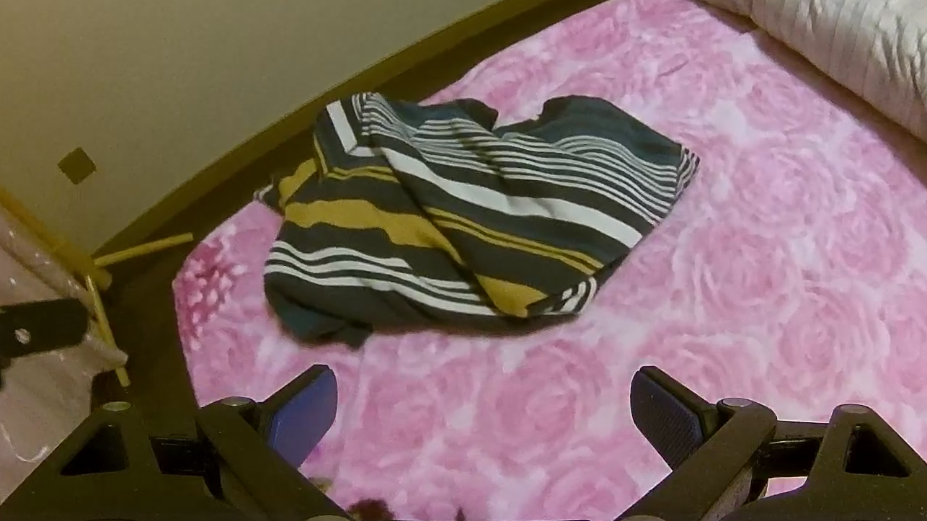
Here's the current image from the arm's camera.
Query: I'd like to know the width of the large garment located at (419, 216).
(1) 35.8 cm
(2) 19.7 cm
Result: 1
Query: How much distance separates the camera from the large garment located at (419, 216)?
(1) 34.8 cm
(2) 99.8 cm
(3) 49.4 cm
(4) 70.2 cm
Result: 3
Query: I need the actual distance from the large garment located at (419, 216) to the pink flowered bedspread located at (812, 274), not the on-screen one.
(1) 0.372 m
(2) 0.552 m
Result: 1
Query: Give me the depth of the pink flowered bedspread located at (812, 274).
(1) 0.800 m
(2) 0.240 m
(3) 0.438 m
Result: 3
